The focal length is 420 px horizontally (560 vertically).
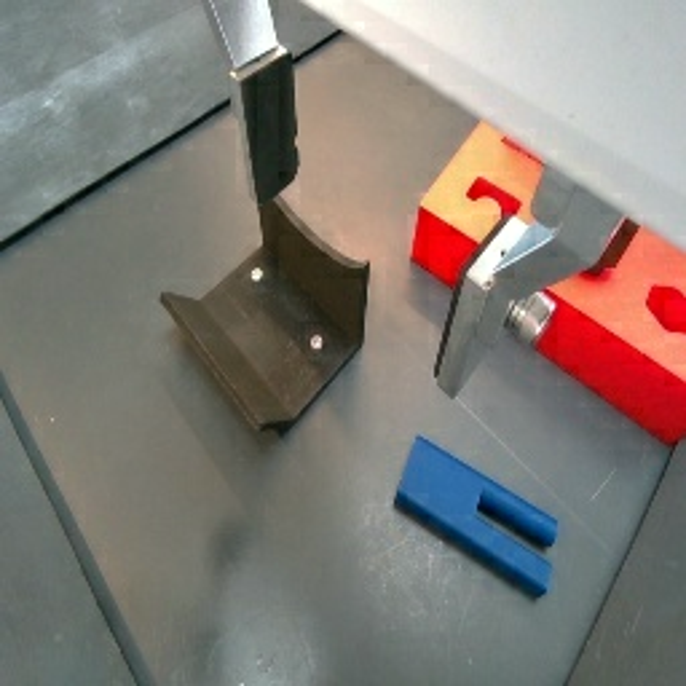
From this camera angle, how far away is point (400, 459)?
30.2 cm

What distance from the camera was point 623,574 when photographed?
0.853 ft

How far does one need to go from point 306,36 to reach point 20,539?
1.653 feet

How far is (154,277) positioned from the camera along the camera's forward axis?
14.76 inches

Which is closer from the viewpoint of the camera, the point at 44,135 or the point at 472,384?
the point at 472,384

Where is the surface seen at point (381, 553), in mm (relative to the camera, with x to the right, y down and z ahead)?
(31, 104, 274)

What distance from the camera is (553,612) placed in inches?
10.19

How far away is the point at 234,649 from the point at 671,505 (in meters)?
0.29

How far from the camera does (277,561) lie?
27.1cm

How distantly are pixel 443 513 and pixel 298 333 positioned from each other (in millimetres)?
151

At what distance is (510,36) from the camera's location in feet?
0.21

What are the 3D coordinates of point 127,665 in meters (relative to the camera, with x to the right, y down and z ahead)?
(-0.118, 0.138, 0.236)

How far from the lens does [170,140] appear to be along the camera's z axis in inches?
18.09

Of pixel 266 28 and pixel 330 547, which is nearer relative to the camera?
pixel 266 28

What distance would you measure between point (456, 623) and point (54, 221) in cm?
43.8

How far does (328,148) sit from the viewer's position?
455 millimetres

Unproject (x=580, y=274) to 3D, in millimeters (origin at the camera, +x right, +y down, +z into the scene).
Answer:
(185, -39, 314)

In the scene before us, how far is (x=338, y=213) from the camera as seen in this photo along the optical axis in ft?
1.35

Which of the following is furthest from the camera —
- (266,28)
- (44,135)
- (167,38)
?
(167,38)

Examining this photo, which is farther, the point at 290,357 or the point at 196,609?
the point at 290,357

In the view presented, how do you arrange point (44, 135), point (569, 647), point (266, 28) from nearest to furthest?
point (266, 28) → point (569, 647) → point (44, 135)

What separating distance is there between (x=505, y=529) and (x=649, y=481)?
11.3 cm

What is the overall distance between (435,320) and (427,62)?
29.1 centimetres
